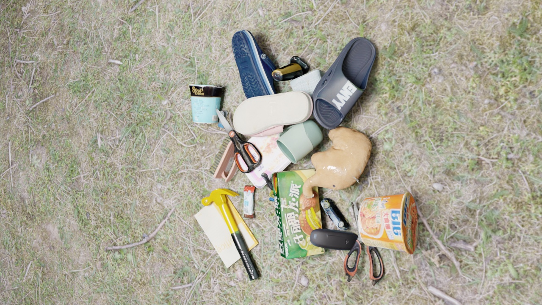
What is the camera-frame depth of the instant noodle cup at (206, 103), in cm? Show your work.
Edge pixels: (206, 85), (206, 123)
Physical size across the line of sight ≈ 12.2 cm
Size in pixels = 123 − 85 = 38 px
Focal length ≈ 390 px
Depth = focal length × physical size ÷ size in pixels = 390 × 12.2 ÷ 38 = 125.2 cm
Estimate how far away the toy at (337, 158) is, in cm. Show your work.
Edge pixels: (352, 128), (308, 198)
Physical size across the line of sight ≈ 21.7 cm
Size in pixels = √((352 − 308)² + (198 − 128)²) = 83 px
Depth = focal length × physical size ÷ size in pixels = 390 × 21.7 ÷ 83 = 102.0 cm
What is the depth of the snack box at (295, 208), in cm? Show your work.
Edge pixels: (293, 170), (302, 257)
Physical size across the line of sight ≈ 24.3 cm
Size in pixels = √((302 − 293)² + (257 − 170)²) = 87 px
Depth = focal length × physical size ÷ size in pixels = 390 × 24.3 ÷ 87 = 108.9 cm
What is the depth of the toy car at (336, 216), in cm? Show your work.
Edge pixels: (323, 198), (345, 230)
Physical size across the line of sight ≈ 10.6 cm
Size in pixels = √((345 − 323)² + (230 − 198)²) = 39 px
Depth = focal length × physical size ÷ size in pixels = 390 × 10.6 ÷ 39 = 106.0 cm
